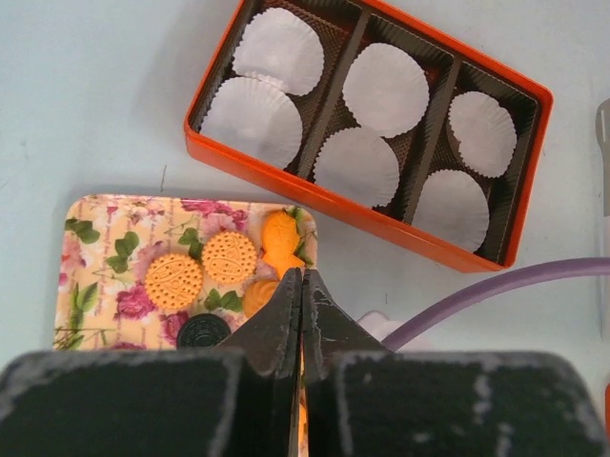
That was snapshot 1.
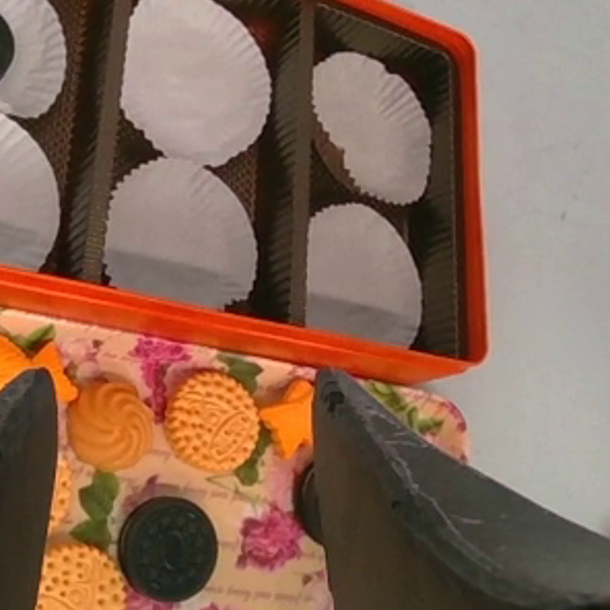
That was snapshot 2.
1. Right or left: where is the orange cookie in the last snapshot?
left
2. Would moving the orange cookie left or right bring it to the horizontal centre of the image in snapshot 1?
right
